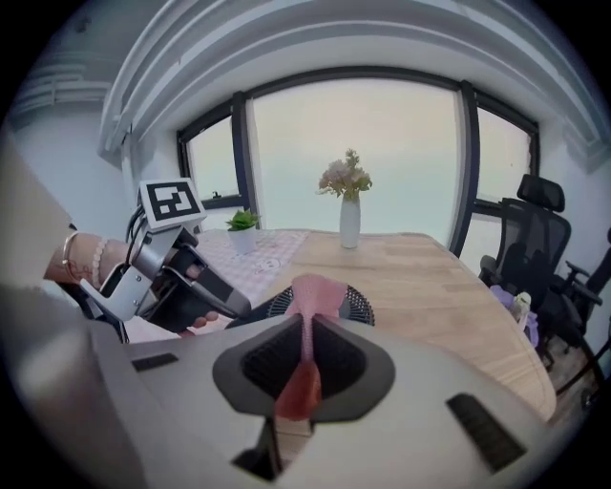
Q1. Is the separation between the surface at column 285, row 275 and the camera under 90 cm?
a) Yes
b) No
A1. a

Q2. Which is at a greater distance from the camera, the surface at column 196, row 206 or the thin pink cloth at pixel column 314, row 291?
a) the surface at column 196, row 206
b) the thin pink cloth at pixel column 314, row 291
A2. a

Q3. How far does the surface at column 297, row 270 lie from the point of view of this shot?
a) 82.3 cm
b) 20.9 cm
c) 41.5 cm
d) 10.5 cm
A3. c

Q4. Can you tell how much farther the camera is from the surface at column 312, row 169 than from the surface at column 184, row 195?
a) 148.9 cm
b) 87.8 cm
c) 30.6 cm
d) 51.8 cm
A4. b

Q5. Need depth of the surface at column 410, row 277 from the camera.
a) 33.4 cm
b) 70.8 cm
c) 150.2 cm
A5. a

Q6. Range to the surface at column 380, row 271?
a) 66.2 cm
b) 37.3 cm
c) 117.4 cm
A6. b

Q7. Distance between the surface at column 410, row 277 and the thin pink cloth at pixel column 314, row 291 please
a) 35.4 cm
b) 25.1 cm
c) 49.9 cm
d) 70.3 cm
A7. a

